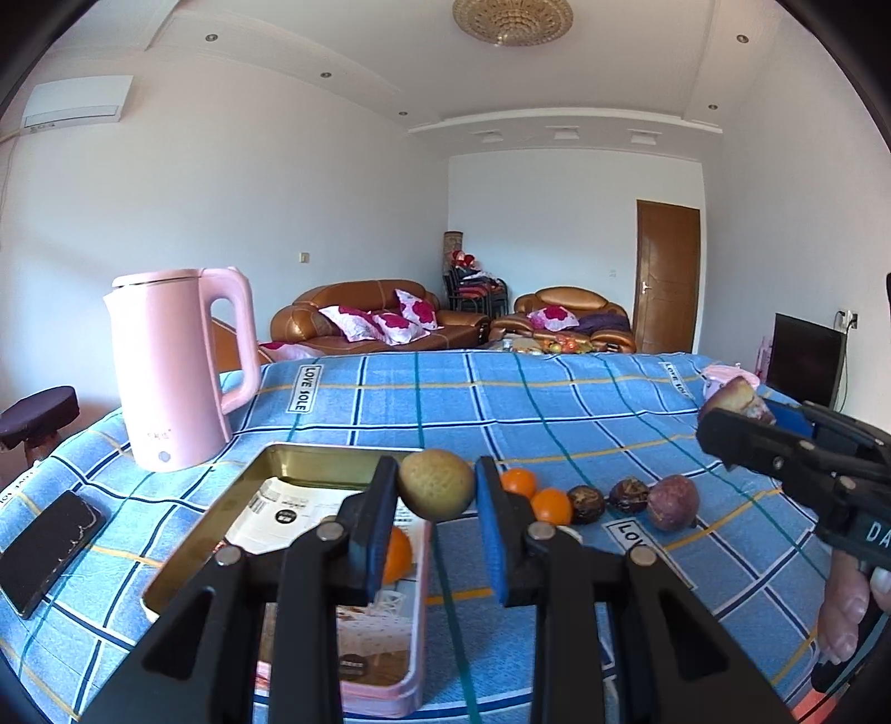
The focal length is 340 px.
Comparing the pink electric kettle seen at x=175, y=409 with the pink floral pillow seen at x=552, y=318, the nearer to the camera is the pink electric kettle.
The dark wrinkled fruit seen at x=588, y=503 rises 0.019 metres from the table.
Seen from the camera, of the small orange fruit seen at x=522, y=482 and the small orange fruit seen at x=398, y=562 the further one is the small orange fruit seen at x=522, y=482.
